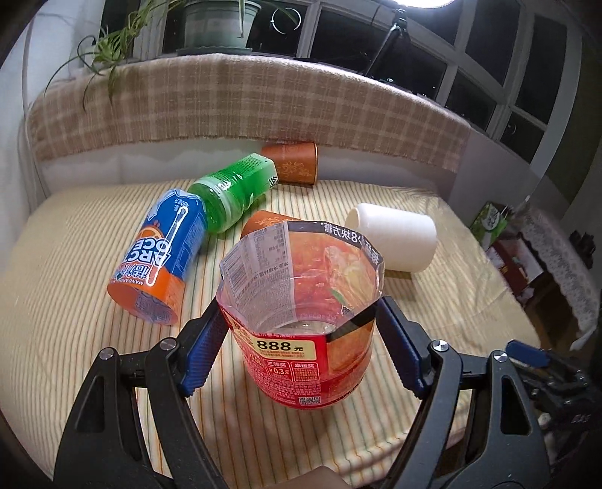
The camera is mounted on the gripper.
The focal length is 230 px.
**what's the real distance the red cut-bottle cup located at column 301, row 339 to pixel column 424, row 349
Say it as you would aloud.**
Forty-seven millimetres.

**how far is it pixel column 444, row 269 to pixel column 277, row 205
Say it as you would aloud.**
Two hundred sixty-four millimetres.

**Which object has the greater depth, the red cut-bottle cup located at column 301, row 339 or pixel column 112, row 248?**
Pixel column 112, row 248.

**Distance, pixel column 112, row 248 to pixel column 353, row 165? Say it as you would aloud.**
Four hundred fourteen millimetres.

**Pixel column 151, row 322 to pixel column 249, row 268, how far? Say it as you would aloud.**
One hundred twenty-eight millimetres.

**I'd like the distance from the camera to pixel column 424, row 349. Say it as you would aloud.**
Seventy-one millimetres.

**Can you tell how far pixel column 353, row 165 is from the camera? Say it as you would aloud.**
Four hundred seventeen millimetres.

